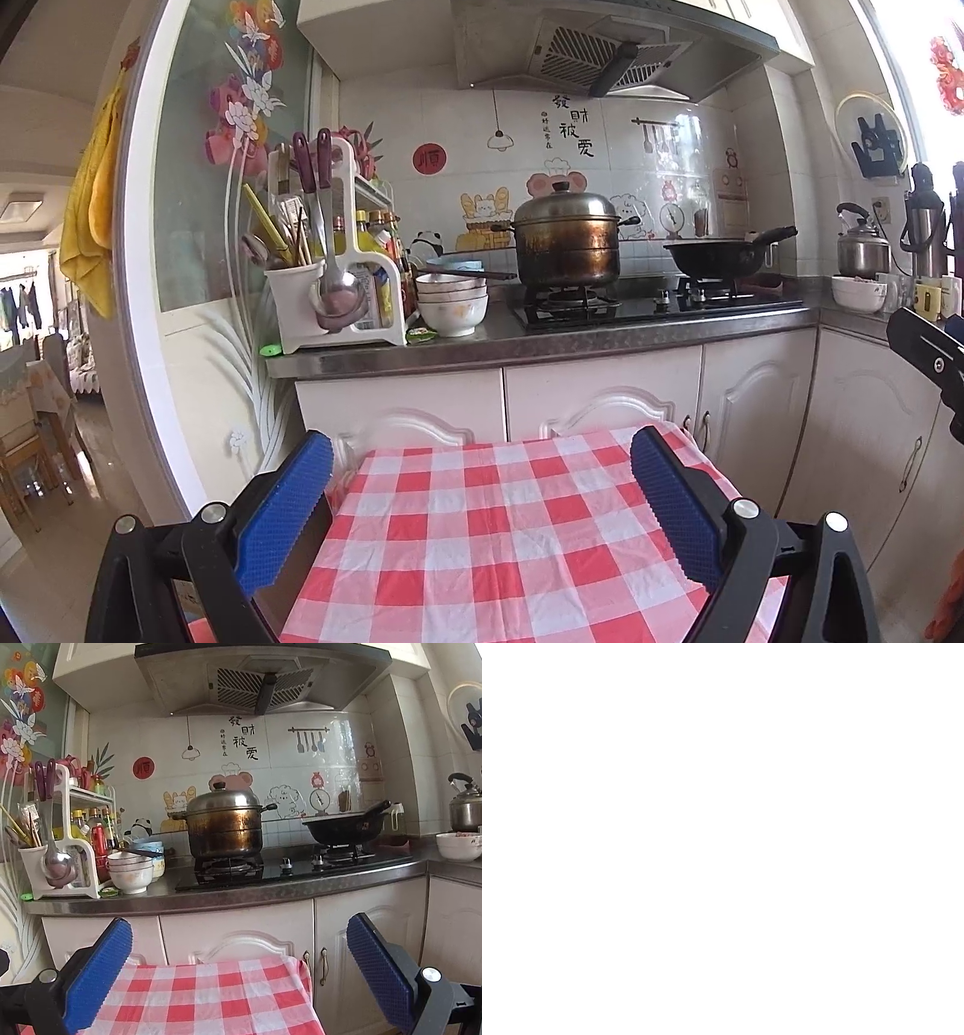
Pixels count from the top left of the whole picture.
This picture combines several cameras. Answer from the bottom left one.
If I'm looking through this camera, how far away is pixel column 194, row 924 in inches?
Pixel column 194, row 924 sits about 25.8 in away.
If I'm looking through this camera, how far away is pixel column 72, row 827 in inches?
Pixel column 72, row 827 sits about 24.8 in away.
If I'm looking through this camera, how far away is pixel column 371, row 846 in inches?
Pixel column 371, row 846 sits about 41.0 in away.
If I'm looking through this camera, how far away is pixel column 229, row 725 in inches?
Pixel column 229, row 725 sits about 45.7 in away.
